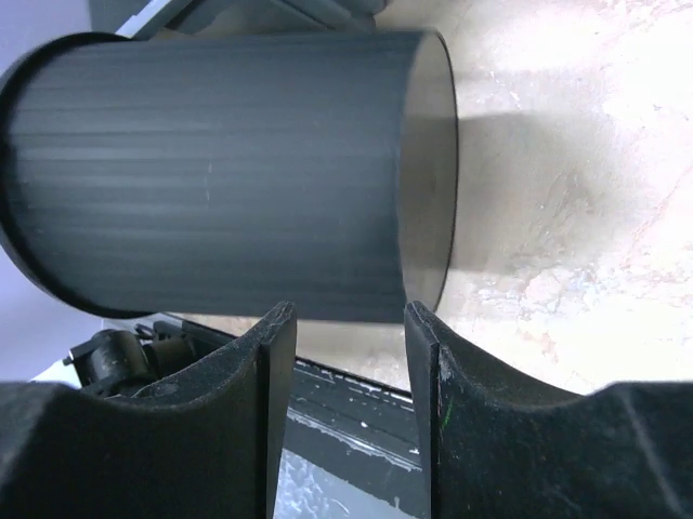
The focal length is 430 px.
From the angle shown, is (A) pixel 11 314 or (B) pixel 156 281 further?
(A) pixel 11 314

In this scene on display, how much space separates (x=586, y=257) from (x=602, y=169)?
2.50 inches

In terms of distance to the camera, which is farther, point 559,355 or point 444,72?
point 559,355

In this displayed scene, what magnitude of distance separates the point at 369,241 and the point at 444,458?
12.8 centimetres

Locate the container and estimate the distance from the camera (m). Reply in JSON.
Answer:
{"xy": [227, 162], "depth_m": 0.211}

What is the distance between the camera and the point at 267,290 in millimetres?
240

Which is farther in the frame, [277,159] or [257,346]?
[277,159]

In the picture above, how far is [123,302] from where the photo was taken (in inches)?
11.01

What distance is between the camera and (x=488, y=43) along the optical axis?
1.110ft

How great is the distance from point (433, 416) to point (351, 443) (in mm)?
375

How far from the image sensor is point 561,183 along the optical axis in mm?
313

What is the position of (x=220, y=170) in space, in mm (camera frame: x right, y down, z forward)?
(-67, -48, 212)

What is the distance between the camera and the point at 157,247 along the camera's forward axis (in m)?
0.240

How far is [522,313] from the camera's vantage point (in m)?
0.336

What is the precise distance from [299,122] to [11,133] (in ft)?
0.615

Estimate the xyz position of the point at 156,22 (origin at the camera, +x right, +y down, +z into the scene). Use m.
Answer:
(-0.164, -0.202, 0.348)

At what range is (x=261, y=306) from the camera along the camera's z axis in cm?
25.3

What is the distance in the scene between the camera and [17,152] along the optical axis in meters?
0.250
